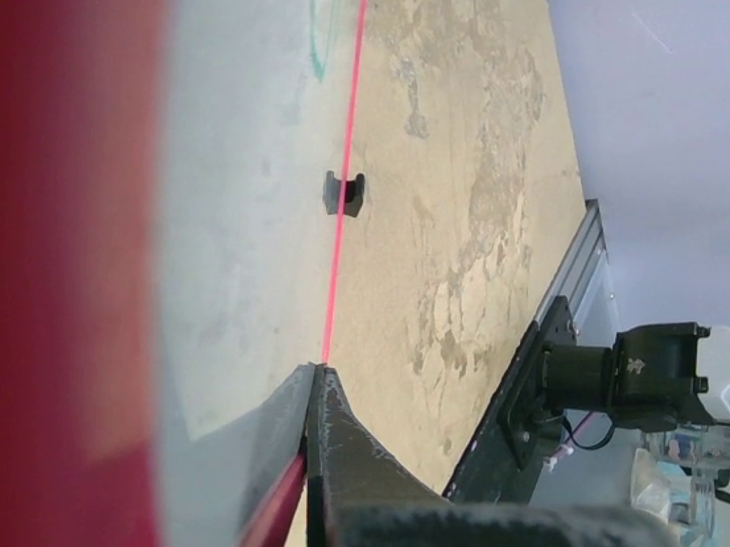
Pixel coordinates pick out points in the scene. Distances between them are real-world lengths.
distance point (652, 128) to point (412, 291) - 46.4 centimeters
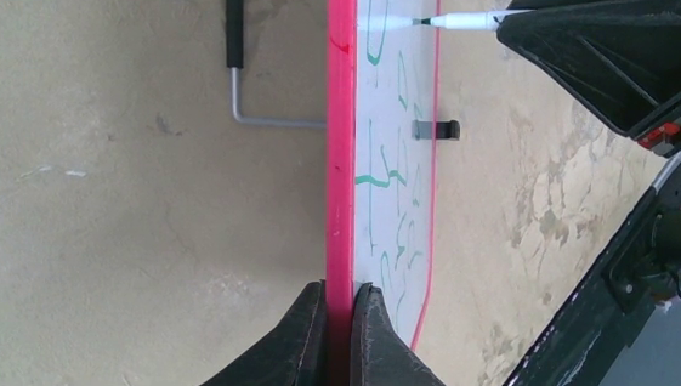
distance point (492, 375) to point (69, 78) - 41.2 centimeters
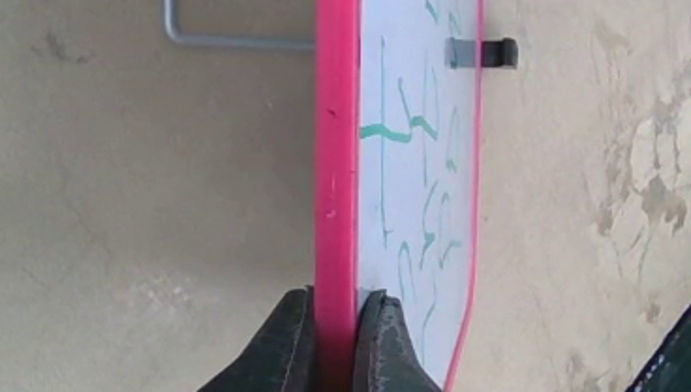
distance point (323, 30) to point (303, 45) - 24.3 centimeters
